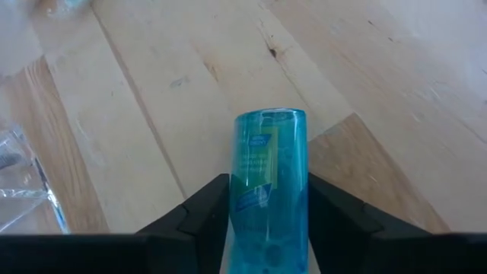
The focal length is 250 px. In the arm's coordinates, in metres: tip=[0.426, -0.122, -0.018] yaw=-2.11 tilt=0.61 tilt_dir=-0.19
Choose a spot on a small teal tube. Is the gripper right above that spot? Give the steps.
Small teal tube: at (268, 175)
Going straight down, the gripper lands at: (267, 182)
Gap right in the picture ≈ 0.004 m
Gap up in the picture ≈ 0.001 m
Picture right, in the arm's axes = (cos(yaw), sin(yaw)) = (cos(-2.11), sin(-2.11)) = (-0.513, -0.858)
Picture up, in the arm's axes = (-sin(yaw), cos(yaw)) = (0.858, -0.513)
Move = gap right * picture right + gap up * picture up = 0.004 * (-0.513, -0.858) + 0.001 * (0.858, -0.513) = (-0.001, -0.004) m
Goal = tip + move = (0.426, -0.122) + (-0.001, -0.004) = (0.425, -0.126) m
Length of the move = sqrt((-0.001)^2 + (-0.004)^2) = 0.004 m
Lined up (within 0.02 m)? 0.004 < 0.02, so yes
